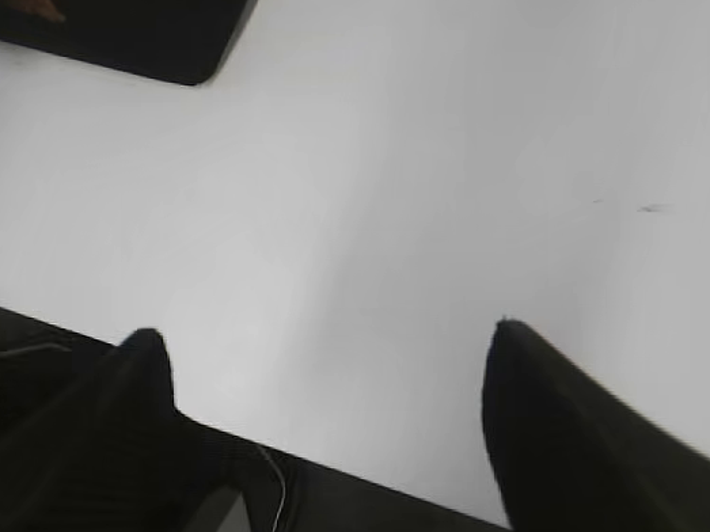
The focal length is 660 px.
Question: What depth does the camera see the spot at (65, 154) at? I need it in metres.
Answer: Depth: 0.373 m.

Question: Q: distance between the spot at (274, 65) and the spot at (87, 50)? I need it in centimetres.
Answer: Roughly 10.1 cm in a straight line.

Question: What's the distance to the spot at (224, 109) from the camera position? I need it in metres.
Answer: It's about 0.373 m away.

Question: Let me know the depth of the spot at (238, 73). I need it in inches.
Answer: 14.7 in, roughly.

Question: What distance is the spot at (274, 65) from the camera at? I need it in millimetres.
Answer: Looks like 374 mm.

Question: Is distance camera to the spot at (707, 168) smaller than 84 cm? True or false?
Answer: True.

